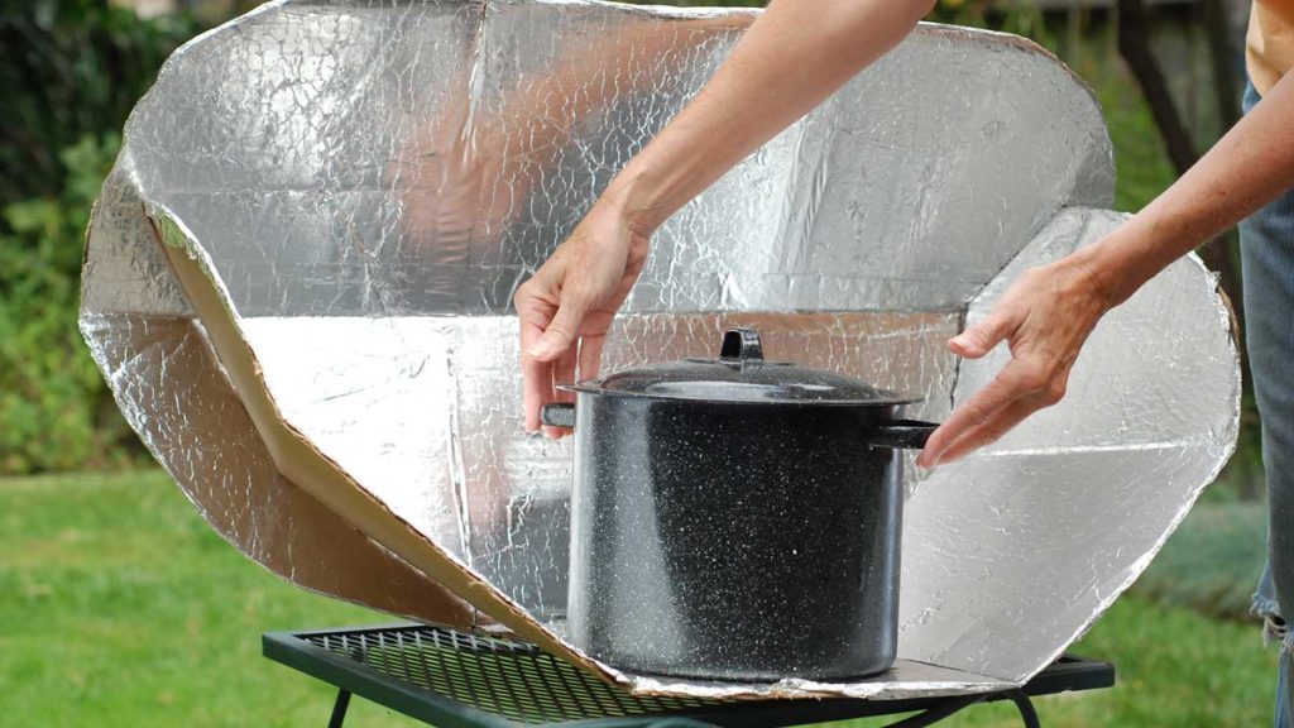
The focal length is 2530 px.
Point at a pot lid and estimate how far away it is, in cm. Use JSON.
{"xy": [741, 378], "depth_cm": 186.3}
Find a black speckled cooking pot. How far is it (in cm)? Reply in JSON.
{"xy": [738, 520], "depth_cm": 183.9}
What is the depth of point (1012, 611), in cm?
210.8
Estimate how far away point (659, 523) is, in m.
1.855
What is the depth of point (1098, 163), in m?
2.401
